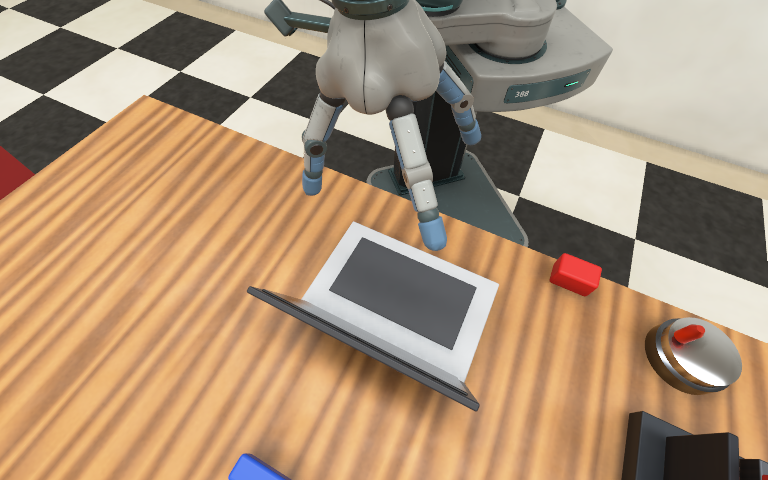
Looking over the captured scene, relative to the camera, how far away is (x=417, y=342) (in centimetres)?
50.0

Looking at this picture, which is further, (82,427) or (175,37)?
(175,37)

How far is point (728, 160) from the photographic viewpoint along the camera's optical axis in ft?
5.734

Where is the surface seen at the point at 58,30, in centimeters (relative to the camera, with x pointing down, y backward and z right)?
(-133.1, -225.3, -206.8)

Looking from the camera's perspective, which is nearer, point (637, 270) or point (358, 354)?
point (358, 354)

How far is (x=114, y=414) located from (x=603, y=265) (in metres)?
1.572

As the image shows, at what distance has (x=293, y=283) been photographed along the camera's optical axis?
561mm

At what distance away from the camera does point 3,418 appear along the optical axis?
0.456 m

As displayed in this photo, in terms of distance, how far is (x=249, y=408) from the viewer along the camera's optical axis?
1.529 feet

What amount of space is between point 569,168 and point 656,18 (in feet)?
2.165

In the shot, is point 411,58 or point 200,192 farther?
point 200,192

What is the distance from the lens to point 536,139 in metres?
1.802

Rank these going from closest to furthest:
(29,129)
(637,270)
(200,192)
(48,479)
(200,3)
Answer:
(48,479)
(200,192)
(637,270)
(29,129)
(200,3)

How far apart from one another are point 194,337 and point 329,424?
0.764 ft

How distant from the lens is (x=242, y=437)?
0.449m

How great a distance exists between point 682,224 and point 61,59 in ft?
11.145

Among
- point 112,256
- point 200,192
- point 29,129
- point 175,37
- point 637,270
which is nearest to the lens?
point 112,256

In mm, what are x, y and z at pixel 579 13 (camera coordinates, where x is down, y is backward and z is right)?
(-999, -1564, 862)

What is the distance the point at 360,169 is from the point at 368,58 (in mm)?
1436

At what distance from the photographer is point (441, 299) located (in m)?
0.531

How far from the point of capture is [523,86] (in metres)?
0.662

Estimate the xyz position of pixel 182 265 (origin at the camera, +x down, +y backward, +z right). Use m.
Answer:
(0.041, -0.574, -0.326)

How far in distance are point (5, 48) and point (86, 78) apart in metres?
0.668
